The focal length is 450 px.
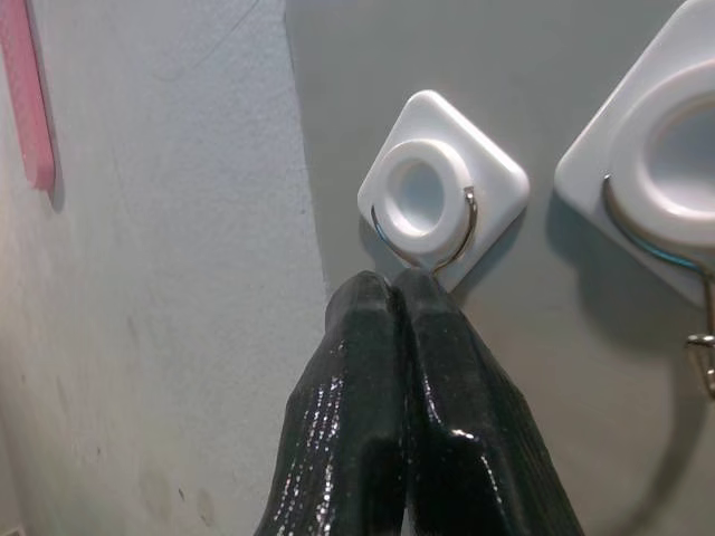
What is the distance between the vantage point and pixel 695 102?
6.7 cm

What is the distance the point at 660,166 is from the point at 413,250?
0.182ft

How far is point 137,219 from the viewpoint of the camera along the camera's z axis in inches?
11.81

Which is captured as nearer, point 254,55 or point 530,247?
point 530,247

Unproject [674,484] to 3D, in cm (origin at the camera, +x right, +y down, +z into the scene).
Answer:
(5.8, 4.0, 8.2)

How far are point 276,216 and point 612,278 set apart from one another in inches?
4.78

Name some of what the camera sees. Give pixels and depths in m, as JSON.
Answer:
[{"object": "hook", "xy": [444, 198], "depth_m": 0.107}]

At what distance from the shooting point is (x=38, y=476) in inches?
33.12

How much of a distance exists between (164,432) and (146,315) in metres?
0.086

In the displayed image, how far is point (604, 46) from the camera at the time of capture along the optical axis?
0.080 m

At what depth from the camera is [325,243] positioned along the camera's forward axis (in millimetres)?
153

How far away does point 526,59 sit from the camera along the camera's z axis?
0.091 meters

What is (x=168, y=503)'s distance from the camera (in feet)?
1.125

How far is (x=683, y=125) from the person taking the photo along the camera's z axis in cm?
7.0

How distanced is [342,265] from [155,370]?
232mm

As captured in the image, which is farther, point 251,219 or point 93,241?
point 93,241

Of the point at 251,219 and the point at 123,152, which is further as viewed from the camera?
the point at 123,152

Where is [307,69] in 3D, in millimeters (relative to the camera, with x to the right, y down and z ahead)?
(-16, -62, 144)
